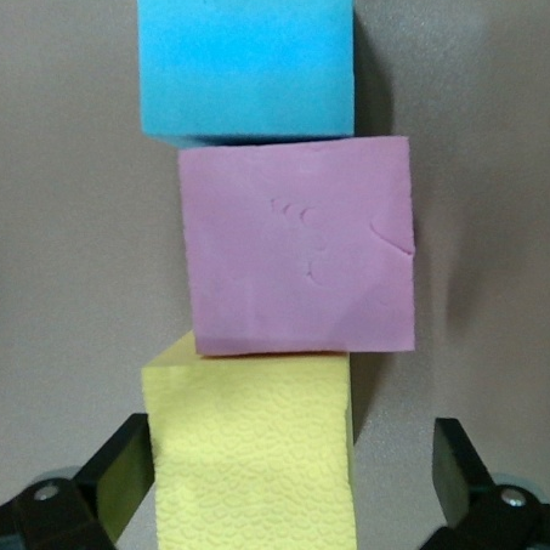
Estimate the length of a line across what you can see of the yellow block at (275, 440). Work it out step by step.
Physical size: about 5.7 cm
Opposite edges: (151, 440), (351, 440)
Size in pixels = 351 - 151 = 200 px
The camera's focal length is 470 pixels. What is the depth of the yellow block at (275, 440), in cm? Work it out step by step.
Depth = focal length * physical size / size in pixels = 470 * 5.7 / 200 = 13.4 cm
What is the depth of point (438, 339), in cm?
19.3
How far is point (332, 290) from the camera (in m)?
0.132
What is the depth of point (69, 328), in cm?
19.5
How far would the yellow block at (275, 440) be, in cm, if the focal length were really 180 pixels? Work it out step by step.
Depth = focal length * physical size / size in pixels = 180 * 5.7 / 200 = 5.1 cm
